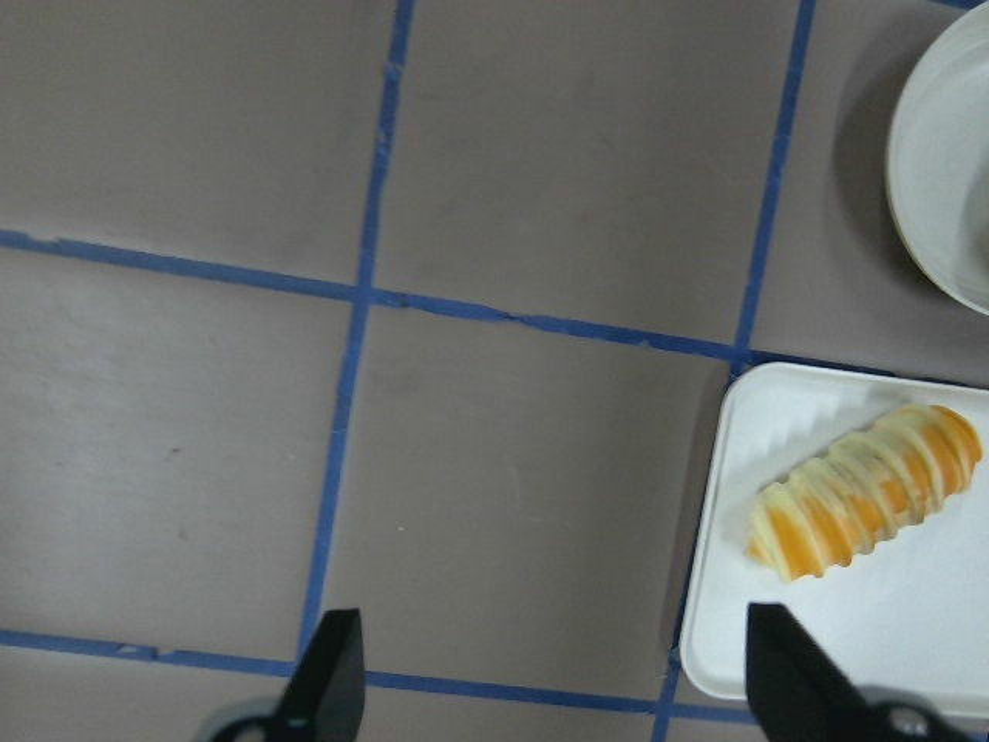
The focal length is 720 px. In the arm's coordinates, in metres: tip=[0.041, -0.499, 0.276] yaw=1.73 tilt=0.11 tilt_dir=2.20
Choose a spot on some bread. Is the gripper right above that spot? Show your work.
Bread: pixel (881, 478)
Spot straight below the gripper: (476, 443)
Offset right in the picture ~ 0.235 m
Offset up in the picture ~ -0.021 m
Picture right, in the arm's axes = (cos(yaw), sin(yaw)) = (cos(1.73), sin(1.73)) = (-0.159, 0.987)
Picture up, in the arm's axes = (-sin(yaw), cos(yaw)) = (-0.987, -0.159)
Move = offset right * picture right + offset up * picture up = 0.235 * (-0.159, 0.987) + (-0.021) * (-0.987, -0.159) = (-0.017, 0.235) m
New position = tip + move = (0.041, -0.499) + (-0.017, 0.235) = (0.024, -0.264) m
Length of the move = sqrt((-0.017)**2 + 0.235**2) = 0.236 m
Lined up (within 0.02 m)? 0.236 >= 0.02, so no
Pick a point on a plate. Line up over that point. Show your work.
Plate: pixel (901, 614)
Spot straight below the gripper: (476, 443)
Offset right in the picture ~ 0.280 m
Offset up in the picture ~ -0.124 m
Picture right, in the arm's axes = (cos(yaw), sin(yaw)) = (cos(1.73), sin(1.73)) = (-0.159, 0.987)
Picture up, in the arm's axes = (-sin(yaw), cos(yaw)) = (-0.987, -0.159)
Move = offset right * picture right + offset up * picture up = 0.280 * (-0.159, 0.987) + (-0.124) * (-0.987, -0.159) = (0.078, 0.296) m
New position = tip + move = (0.041, -0.499) + (0.078, 0.296) = (0.119, -0.203) m
Length of the move = sqrt(0.078**2 + 0.296**2) = 0.306 m
Lined up already (within 0.02 m)? 0.306 >= 0.02, so no
